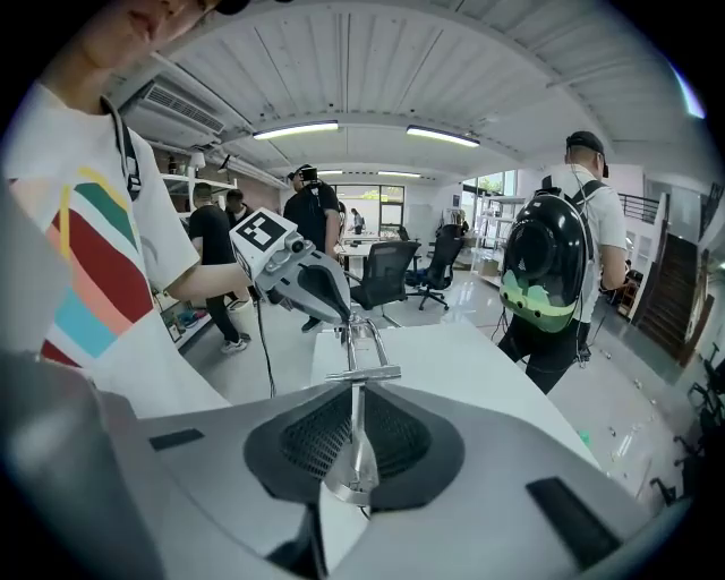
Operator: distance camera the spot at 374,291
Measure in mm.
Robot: About 1656 millimetres
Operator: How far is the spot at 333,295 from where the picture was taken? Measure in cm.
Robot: About 22.8 centimetres
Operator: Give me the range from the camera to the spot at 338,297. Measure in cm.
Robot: About 22.1 centimetres
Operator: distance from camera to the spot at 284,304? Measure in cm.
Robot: About 23.2 centimetres
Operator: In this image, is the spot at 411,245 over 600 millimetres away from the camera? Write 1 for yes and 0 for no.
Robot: 1
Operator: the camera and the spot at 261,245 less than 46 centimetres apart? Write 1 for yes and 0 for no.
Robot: 1
